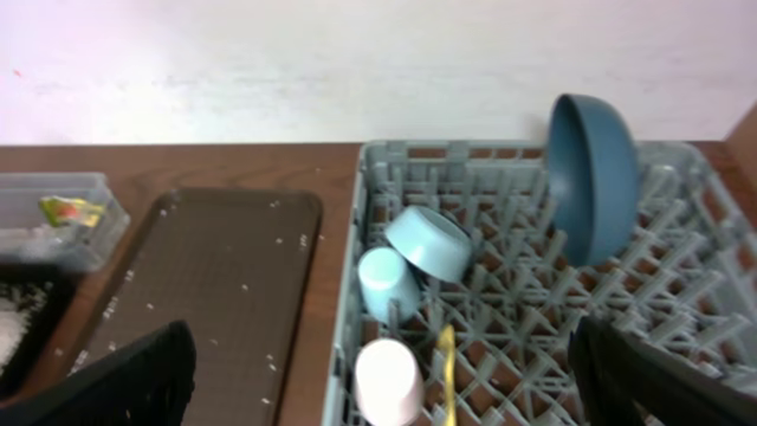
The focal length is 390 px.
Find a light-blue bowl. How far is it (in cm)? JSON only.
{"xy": [593, 165], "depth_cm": 35.6}
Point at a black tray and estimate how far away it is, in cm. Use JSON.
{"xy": [38, 273], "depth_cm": 58.0}
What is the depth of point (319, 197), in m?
0.664
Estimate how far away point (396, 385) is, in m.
0.348
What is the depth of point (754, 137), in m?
0.626
